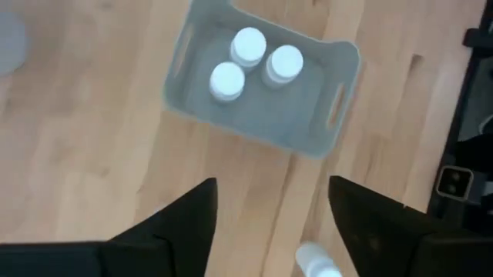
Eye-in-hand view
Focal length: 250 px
Q: State whether the gripper appears to the left or right of the white cap at (226, 81) in the photo.
A: right
Q: Is the bottle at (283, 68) to the left of the parallel jaws? Yes or no?
A: no
